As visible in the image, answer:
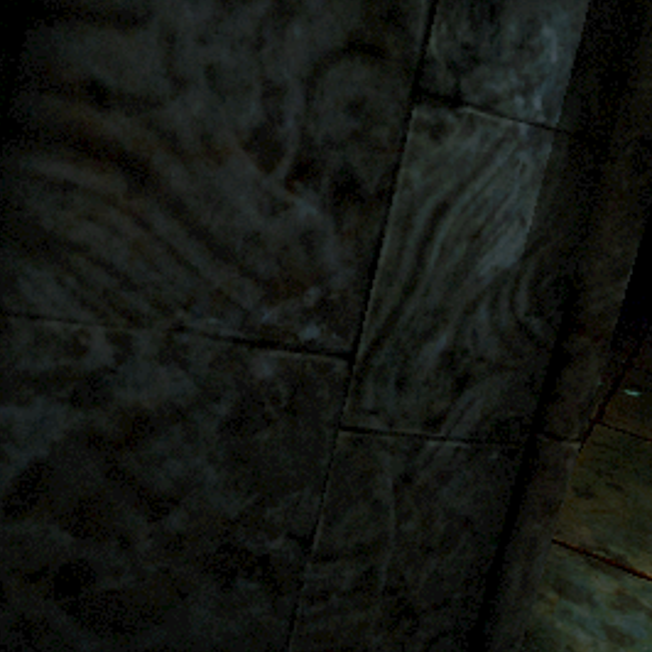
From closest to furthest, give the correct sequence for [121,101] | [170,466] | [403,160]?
[121,101]
[403,160]
[170,466]

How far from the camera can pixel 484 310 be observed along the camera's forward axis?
85 centimetres

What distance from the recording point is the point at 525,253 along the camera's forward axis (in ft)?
2.76

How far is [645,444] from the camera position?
2.98m

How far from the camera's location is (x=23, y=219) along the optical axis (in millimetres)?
737

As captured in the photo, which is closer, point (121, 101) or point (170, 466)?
point (121, 101)

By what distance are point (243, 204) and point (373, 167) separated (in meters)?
0.13

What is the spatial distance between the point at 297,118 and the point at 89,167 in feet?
0.62

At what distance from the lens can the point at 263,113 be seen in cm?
74

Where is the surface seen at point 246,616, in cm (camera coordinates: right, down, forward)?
(-8, 32, 92)

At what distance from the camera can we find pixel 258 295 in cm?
80

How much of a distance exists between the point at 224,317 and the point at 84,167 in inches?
7.3

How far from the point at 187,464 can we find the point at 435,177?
0.39m

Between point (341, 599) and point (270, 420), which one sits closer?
point (270, 420)

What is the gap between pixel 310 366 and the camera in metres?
0.83

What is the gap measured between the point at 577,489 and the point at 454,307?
1.86m

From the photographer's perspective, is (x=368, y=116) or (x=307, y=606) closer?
(x=368, y=116)

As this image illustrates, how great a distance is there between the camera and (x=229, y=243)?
0.78 meters

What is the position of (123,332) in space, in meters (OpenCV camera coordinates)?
(-0.18, 0.00, 0.79)

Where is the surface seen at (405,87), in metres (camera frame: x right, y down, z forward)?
(0.08, -0.24, 0.76)

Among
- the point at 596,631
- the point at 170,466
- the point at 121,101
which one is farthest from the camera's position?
the point at 596,631

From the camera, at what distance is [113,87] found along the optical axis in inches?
28.1

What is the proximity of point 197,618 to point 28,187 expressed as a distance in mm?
484
